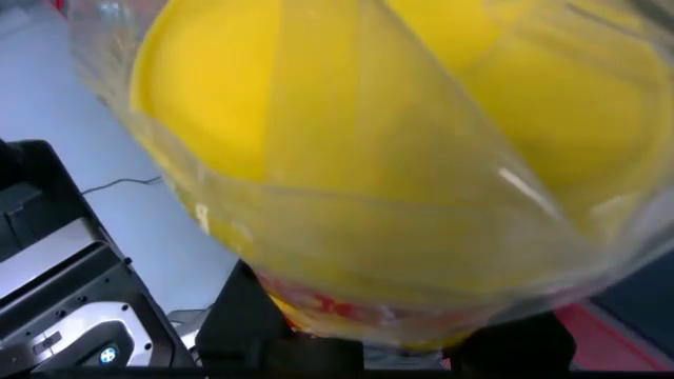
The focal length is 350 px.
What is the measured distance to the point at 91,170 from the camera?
1552 millimetres

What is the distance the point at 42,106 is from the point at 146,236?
1.047 meters

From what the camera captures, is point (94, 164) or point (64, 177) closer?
point (64, 177)

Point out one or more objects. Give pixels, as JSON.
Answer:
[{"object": "yellow lid", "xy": [348, 137]}]

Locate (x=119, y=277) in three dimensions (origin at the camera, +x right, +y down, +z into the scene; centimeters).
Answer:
(-28.6, 11.6, 46.1)

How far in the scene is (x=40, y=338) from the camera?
41.7 centimetres

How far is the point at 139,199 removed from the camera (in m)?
1.418

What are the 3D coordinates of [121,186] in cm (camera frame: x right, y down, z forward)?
(-90.3, -1.6, 147.4)

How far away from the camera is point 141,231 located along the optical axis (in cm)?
134.4

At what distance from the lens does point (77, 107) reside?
68.29 inches

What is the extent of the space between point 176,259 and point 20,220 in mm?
821

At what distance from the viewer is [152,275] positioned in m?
1.250

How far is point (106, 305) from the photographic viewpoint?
436 mm

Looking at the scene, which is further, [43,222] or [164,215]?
[164,215]

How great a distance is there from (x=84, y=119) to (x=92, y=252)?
62.53 inches

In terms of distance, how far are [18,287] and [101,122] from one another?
1.497 meters

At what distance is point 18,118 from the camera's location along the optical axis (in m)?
1.716

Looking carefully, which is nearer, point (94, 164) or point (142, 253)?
point (142, 253)
